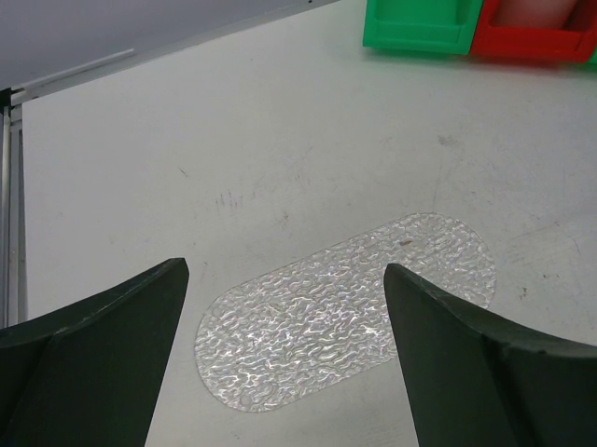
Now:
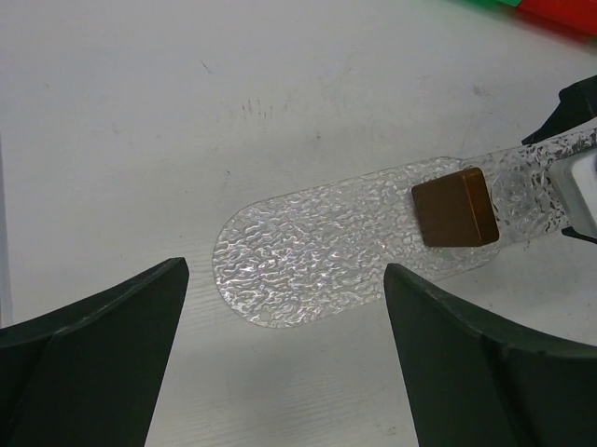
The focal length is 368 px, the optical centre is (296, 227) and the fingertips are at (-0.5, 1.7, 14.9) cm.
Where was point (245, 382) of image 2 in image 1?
out of view
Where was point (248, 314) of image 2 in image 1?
[229, 399]
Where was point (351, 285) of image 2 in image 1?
[328, 360]
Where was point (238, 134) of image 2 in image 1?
[213, 227]
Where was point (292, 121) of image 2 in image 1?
[261, 206]
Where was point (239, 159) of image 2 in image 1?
[214, 250]
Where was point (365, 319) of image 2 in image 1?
[346, 396]
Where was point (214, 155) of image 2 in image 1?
[193, 249]
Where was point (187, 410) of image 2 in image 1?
out of view
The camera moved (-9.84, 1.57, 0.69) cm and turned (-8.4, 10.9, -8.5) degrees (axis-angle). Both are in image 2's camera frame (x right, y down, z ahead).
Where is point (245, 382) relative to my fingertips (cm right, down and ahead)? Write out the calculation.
Same point in image 1: out of view, so can't triangulate
Depth ≈ 30.4 cm
Right of the camera = (x - centre x) · depth / focal length = (245 - 296) · 30.4 / 368 = -4.2 cm
Down from the camera = (y - centre y) · depth / focal length = (382 - 227) · 30.4 / 368 = 12.8 cm
From the fingertips = (right, down, depth) - fingertips = (-4.2, 12.8, 30.4) - (-0.5, 1.7, 14.9) = (-3.7, 11.1, 15.5) cm
Between the fingers? no
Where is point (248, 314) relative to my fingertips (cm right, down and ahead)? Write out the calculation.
Same point in image 1: (229, 399)
Lens distortion: small
Corrected for the turn = (229, 399) rotated by (8.4, -10.9, 8.5) degrees = (138, 328)
Disparity in x = 138 - 248 = -110 px
Pixels from centre = 138 - 296 = -158 px
Depth = (focal length · move right - pixels from centre · move ahead) / disparity = (368 · (-9.84) - (-158) · 0.69) / (-110) = (-3621.12 - (-109.02)) / (-110) = -3512.1 / (-110) = 31.9 cm
Right of the camera = (x - centre x) · depth / focal length = (248 - 296) · 31.9 / 368 = -4.2 cm
Down from the camera = (y - centre y) · depth / focal length = (314 - 227) · 31.9 / 368 = 7.5 cm
From the fingertips = (right, down, depth) - fingertips = (-4.2, 7.5, 31.9) - (-0.5, 1.7, 14.9) = (-3.7, 5.8, 17.0) cm
Between the fingers? no
